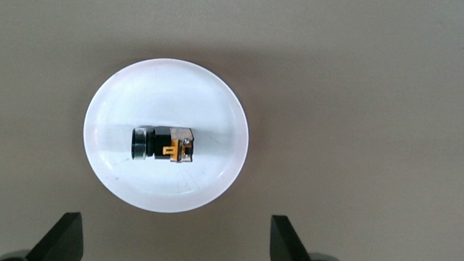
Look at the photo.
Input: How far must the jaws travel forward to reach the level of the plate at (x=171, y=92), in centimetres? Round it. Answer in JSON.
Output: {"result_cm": 21}
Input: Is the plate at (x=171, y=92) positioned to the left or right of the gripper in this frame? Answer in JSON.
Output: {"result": "left"}
